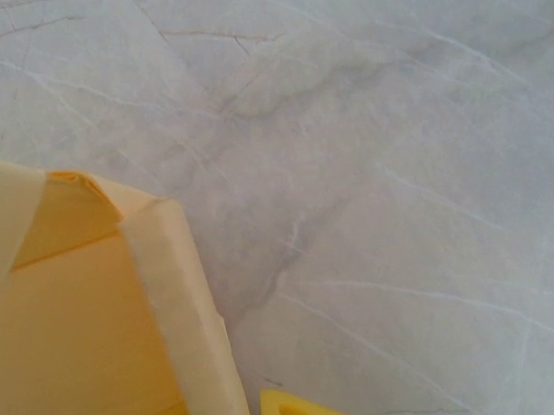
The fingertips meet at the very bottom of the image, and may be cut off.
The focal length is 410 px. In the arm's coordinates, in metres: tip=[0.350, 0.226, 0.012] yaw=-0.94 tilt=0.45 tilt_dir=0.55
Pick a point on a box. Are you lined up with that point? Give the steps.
Box: pixel (74, 348)
Where the gripper would land: (252, 405)
Offset right in the picture ≈ -0.040 m
Offset up in the picture ≈ 0.014 m
Picture right, in the arm's axes = (cos(yaw), sin(yaw)) = (cos(-0.94), sin(-0.94)) = (0.590, -0.808)
Picture up, in the arm's axes = (-sin(yaw), cos(yaw)) = (0.808, 0.590)
Move = offset right * picture right + offset up * picture up = -0.040 * (0.590, -0.808) + 0.014 * (0.808, 0.590) = (-0.012, 0.041) m
Goal = tip + move = (0.350, 0.226) + (-0.012, 0.041) = (0.338, 0.267) m
Distance to move = sqrt((-0.012)^2 + 0.041^2) = 0.043 m
Lined up (within 0.02 m)? 0.043 >= 0.02, so no
